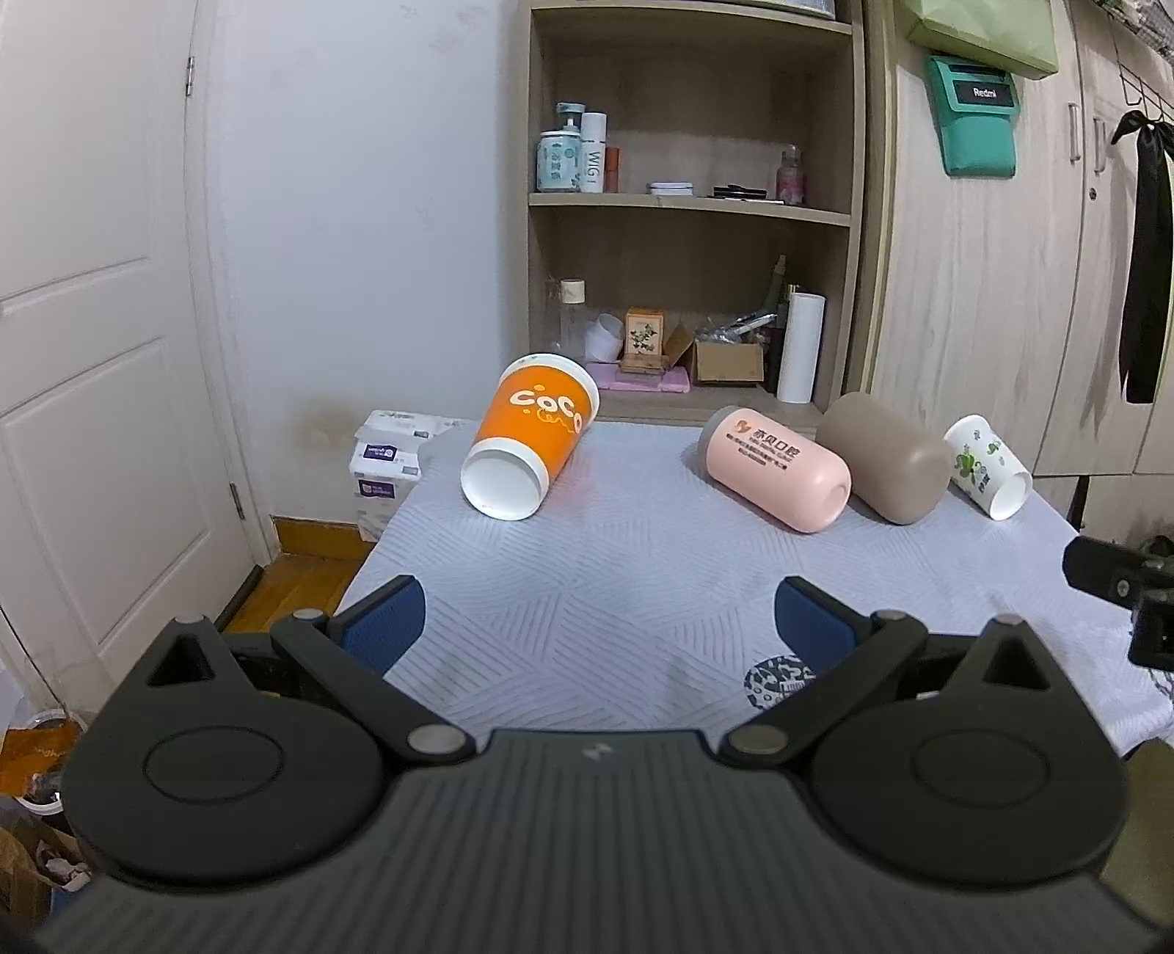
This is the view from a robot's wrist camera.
What's the minimum gripper opening that fits around the pink cup at [778, 467], in cm? Number only.
Answer:
6.1
Is it the taupe cup at [885, 456] or the pale patterned cloth at [624, 588] that's closer to the camera?
Answer:
pale patterned cloth
How far off is the taupe cup at [885, 456] from the pink cup at [778, 467], in cm? Number only.
Answer:
9.0
